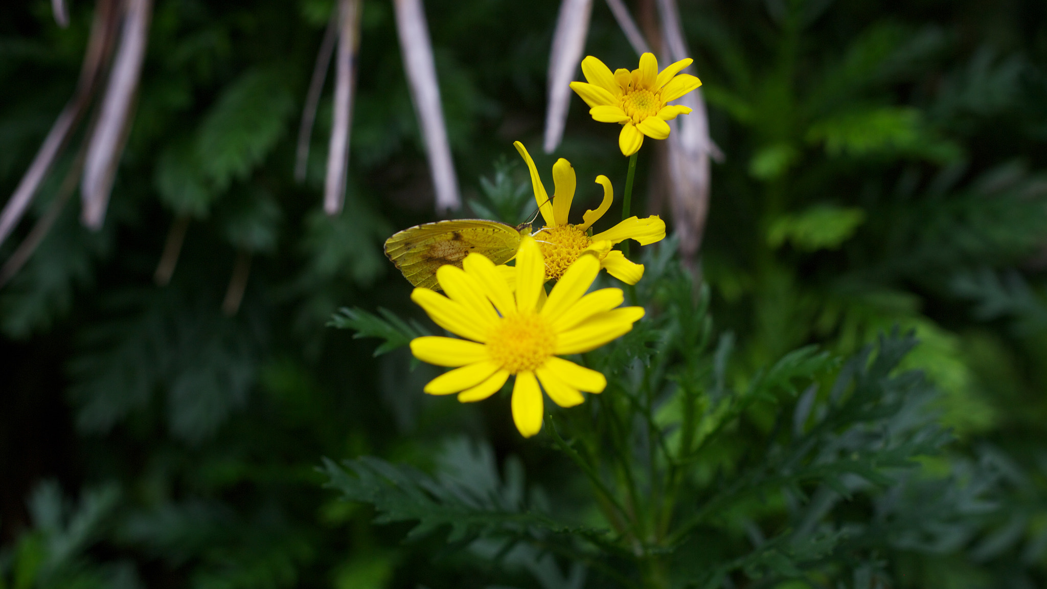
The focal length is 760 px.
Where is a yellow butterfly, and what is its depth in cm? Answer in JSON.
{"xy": [450, 246], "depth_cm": 16.3}
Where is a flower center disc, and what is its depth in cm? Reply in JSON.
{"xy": [521, 342], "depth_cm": 15.2}
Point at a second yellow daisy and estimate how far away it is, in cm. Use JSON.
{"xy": [577, 236], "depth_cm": 16.8}
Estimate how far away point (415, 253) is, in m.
0.16
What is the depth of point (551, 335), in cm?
15.6
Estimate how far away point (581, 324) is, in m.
0.15
